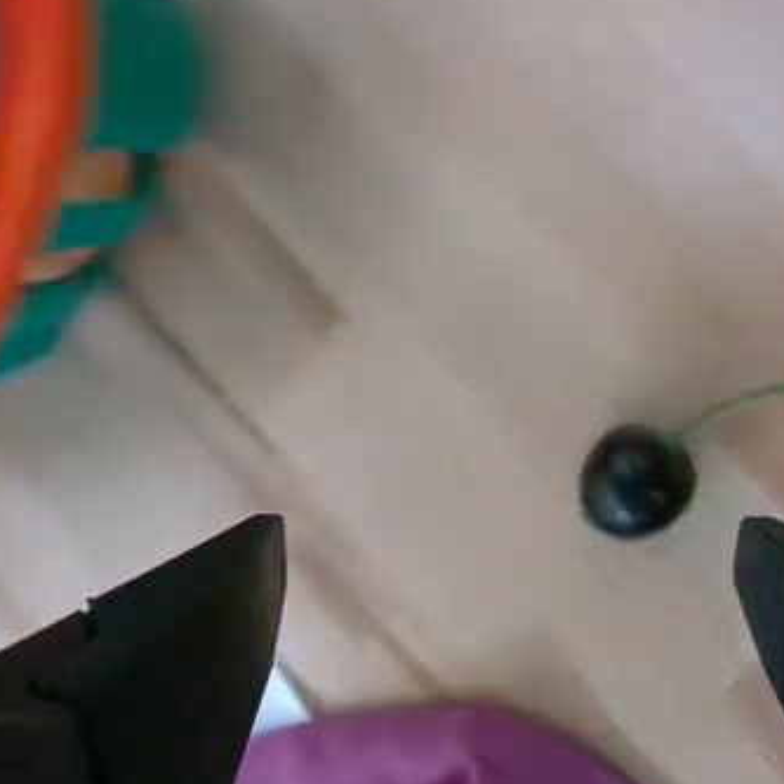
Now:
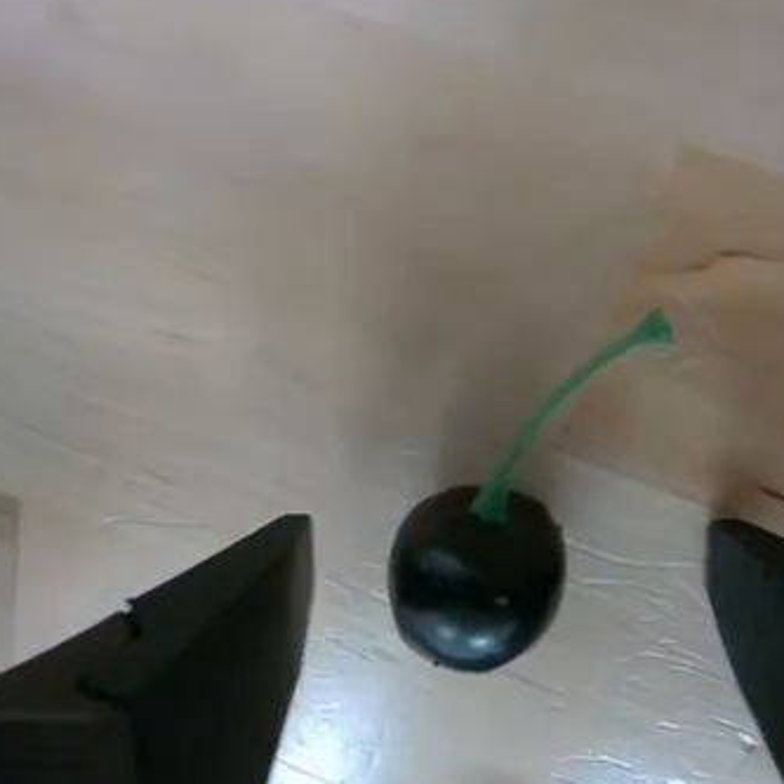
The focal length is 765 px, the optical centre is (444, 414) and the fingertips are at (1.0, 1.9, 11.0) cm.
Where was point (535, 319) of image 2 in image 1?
[750, 352]
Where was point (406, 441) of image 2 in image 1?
[635, 390]
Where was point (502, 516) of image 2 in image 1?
[673, 451]
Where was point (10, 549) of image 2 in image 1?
[316, 339]
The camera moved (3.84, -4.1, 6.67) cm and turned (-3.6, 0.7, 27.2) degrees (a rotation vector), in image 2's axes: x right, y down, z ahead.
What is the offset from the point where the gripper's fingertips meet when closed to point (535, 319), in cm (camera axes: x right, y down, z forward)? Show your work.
Match in image 1: (750, 352)
Lens distortion: small
Corrected for the turn = (750, 352) rotated by (3.6, -0.7, -27.2) degrees = (670, 173)
Shift in y = 173 - 319 = -146 px
Pixels from centre = 173 - 414 = -241 px
Depth = (focal length · move down - pixels from centre · move ahead) / shift = (765 · (-4.1) - (-241) · 6.67) / (-146) = (-3136.5 - (-1607.47)) / (-146) = -1529.03 / (-146) = 10.5 cm
Right of the camera = (x - centre x) · depth / focal length = (535 - 444) · 10.5 / 765 = 1.2 cm
Down from the camera = (y - centre y) · depth / focal length = (319 - 414) · 10.5 / 765 = -1.3 cm
Offset = (right, down, depth) - fingertips = (1.2, -1.3, 10.5) - (1.0, 1.9, 11.0) = (0.2, -3.2, -0.5) cm
Is that point where the fingertips would close? no
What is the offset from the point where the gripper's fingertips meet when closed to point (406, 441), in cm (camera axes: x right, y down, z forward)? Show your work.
Match in image 1: (635, 390)
Lens distortion: small
Corrected for the turn = (635, 390) rotated by (3.6, -0.7, -27.2) degrees = (583, 261)
Shift in y = 261 - 441 = -180 px
Pixels from centre = 261 - 414 = -153 px
Depth = (focal length · move down - pixels from centre · move ahead) / shift = (765 · (-4.1) - (-153) · 6.67) / (-180) = (-3136.5 - (-1020.51)) / (-180) = -2115.99 / (-180) = 11.8 cm
Right of the camera = (x - centre x) · depth / focal length = (406 - 444) · 11.8 / 765 = -0.6 cm
Down from the camera = (y - centre y) · depth / focal length = (441 - 414) · 11.8 / 765 = 0.4 cm
Offset = (right, down, depth) - fingertips = (-0.6, 0.4, 11.8) - (1.0, 1.9, 11.0) = (-1.6, -1.5, 0.8) cm
Is that point where the fingertips would close? maybe
